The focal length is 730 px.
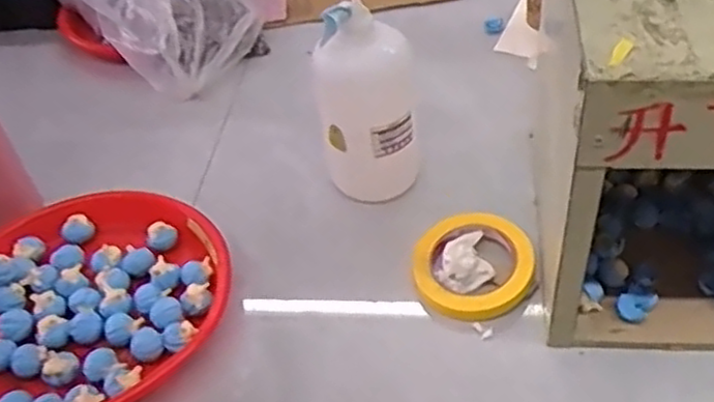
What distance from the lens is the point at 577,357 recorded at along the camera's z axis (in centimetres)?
60.0

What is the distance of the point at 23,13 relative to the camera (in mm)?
951

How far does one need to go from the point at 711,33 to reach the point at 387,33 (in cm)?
28.6

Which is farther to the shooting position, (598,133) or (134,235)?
(134,235)

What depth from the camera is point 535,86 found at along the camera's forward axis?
2.628ft

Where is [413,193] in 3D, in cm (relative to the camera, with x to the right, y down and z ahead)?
(5.9, -0.8, 75.1)

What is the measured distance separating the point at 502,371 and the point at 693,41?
30.4 cm

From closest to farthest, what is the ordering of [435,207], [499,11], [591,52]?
[591,52]
[435,207]
[499,11]

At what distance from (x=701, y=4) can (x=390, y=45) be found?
0.27 m

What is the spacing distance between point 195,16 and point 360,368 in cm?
49.4

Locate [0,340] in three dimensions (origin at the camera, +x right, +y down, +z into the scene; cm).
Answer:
(-28.9, 11.3, 63.4)

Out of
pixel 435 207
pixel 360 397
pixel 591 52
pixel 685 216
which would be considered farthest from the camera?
pixel 435 207

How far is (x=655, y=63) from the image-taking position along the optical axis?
0.42 m

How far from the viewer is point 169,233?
71.2cm

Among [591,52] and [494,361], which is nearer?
[591,52]

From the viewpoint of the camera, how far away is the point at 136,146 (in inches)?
32.85

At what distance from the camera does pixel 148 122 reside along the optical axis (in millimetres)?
837

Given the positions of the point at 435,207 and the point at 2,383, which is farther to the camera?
the point at 435,207

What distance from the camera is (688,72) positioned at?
41.0 cm

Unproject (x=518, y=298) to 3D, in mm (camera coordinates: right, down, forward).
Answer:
(143, 86, 636)

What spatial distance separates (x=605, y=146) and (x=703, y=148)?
0.06 metres

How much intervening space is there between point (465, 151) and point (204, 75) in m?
0.33

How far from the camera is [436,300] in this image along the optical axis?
63.9 centimetres
